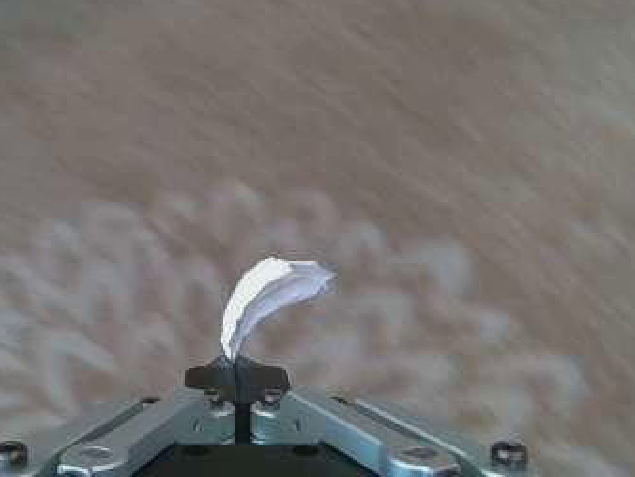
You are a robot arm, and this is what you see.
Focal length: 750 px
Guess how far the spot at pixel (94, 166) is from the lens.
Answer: 54.4 cm
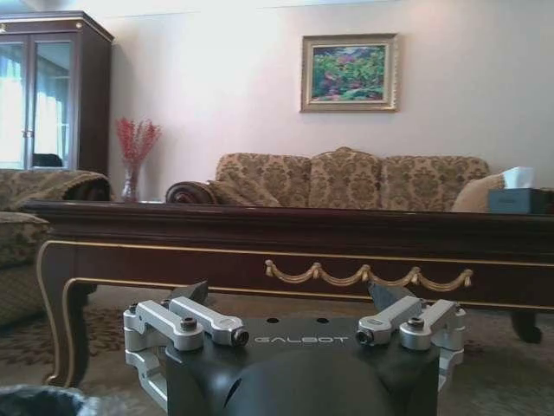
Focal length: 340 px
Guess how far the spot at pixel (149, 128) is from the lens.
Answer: 297.4 cm
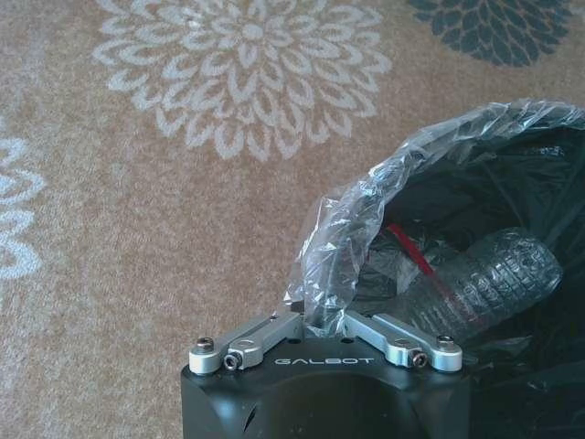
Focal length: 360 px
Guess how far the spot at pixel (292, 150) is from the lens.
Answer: 50.8 cm
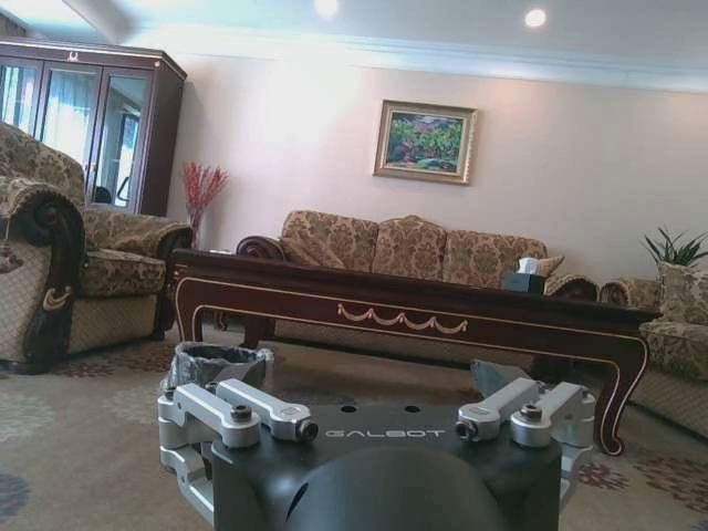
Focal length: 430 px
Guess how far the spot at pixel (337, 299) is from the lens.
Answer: 150.6 cm
